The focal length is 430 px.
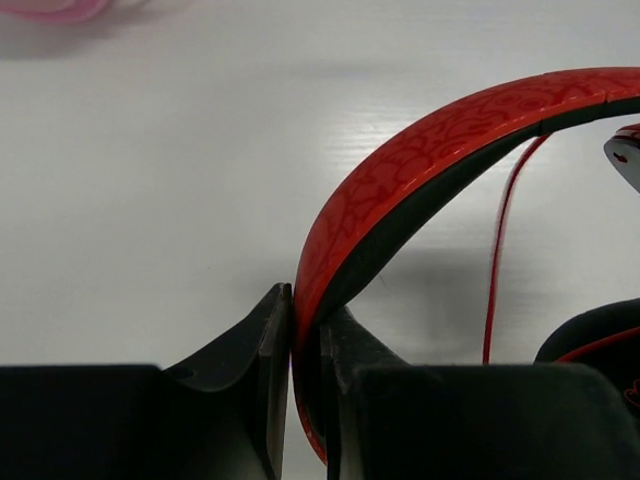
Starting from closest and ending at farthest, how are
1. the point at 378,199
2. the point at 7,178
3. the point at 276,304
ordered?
the point at 378,199, the point at 276,304, the point at 7,178

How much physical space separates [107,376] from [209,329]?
0.764 ft

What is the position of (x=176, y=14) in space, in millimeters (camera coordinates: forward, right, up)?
(267, -89, 140)

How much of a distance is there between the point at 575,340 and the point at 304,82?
203 millimetres

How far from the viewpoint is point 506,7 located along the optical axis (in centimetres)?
27.5

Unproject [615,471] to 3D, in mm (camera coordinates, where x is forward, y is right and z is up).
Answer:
(28, 20, -16)

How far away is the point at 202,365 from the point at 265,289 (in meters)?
0.181

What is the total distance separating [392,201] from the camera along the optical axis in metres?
0.097

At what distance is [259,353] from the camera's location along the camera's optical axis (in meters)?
0.085

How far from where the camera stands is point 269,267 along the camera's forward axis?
260 millimetres

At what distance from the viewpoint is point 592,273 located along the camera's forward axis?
0.266 m

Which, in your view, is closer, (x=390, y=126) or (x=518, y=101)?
(x=518, y=101)

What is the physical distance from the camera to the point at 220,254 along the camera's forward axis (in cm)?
25.9

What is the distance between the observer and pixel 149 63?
26.4 cm

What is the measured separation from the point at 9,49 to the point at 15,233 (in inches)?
4.43

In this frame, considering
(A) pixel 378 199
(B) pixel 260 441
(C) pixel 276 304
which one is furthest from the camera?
(C) pixel 276 304

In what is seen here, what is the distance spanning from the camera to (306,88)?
0.876ft

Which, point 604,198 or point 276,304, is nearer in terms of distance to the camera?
point 276,304

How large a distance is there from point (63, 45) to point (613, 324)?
12.91 inches

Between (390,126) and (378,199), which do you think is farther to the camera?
(390,126)

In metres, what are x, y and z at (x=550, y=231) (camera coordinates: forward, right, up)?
(0.267, 0.145, 0.005)

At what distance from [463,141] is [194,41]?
228mm

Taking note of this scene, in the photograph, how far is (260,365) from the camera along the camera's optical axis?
0.265ft
